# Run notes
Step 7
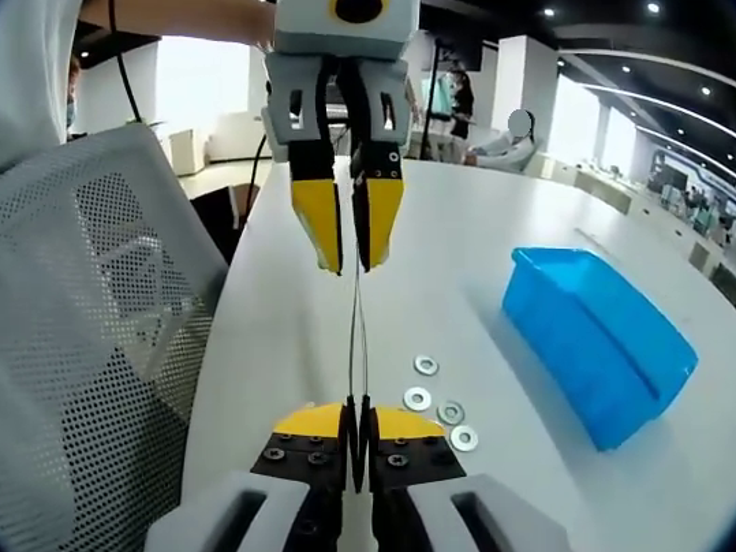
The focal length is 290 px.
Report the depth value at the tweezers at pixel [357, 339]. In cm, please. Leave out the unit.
18.8
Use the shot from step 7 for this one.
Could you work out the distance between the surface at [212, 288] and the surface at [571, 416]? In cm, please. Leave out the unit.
29.9
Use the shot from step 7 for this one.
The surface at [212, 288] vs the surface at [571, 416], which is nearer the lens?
surface at [571, 416]
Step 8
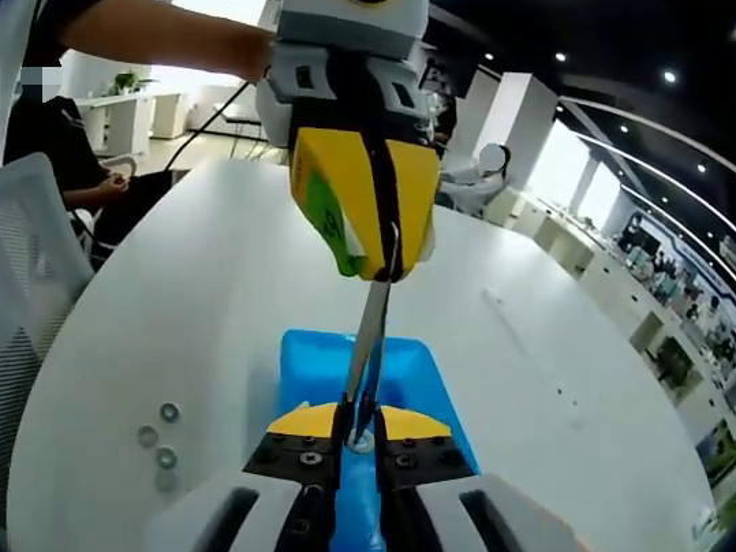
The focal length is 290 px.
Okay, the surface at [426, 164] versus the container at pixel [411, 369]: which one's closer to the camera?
surface at [426, 164]
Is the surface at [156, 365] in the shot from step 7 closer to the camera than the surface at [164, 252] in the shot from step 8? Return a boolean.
True
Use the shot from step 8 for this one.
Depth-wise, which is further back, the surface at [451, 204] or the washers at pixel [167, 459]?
surface at [451, 204]
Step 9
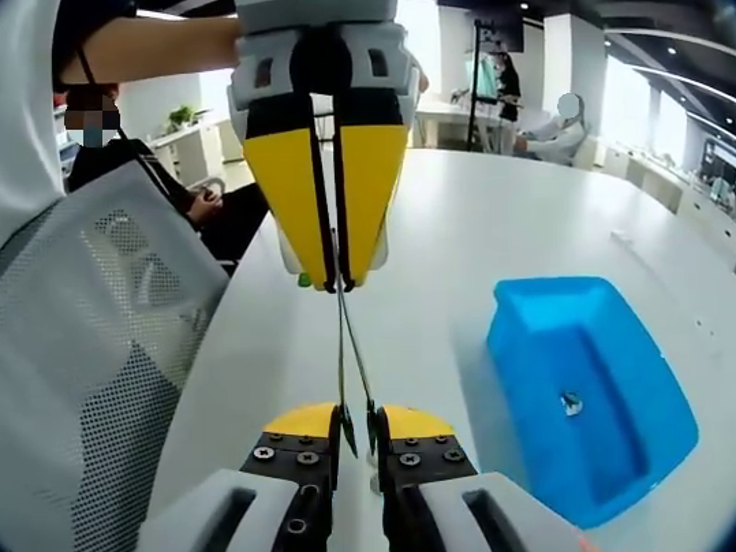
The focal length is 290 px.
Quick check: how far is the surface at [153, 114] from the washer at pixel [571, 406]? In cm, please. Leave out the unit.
426.5
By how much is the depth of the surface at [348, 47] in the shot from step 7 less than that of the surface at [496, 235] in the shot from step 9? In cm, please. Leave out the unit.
22.0
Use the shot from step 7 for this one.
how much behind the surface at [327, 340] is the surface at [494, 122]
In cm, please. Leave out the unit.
358.6
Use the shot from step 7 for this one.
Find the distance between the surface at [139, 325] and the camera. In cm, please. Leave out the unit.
14.7
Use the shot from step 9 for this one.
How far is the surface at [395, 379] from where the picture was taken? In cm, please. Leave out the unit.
18.7
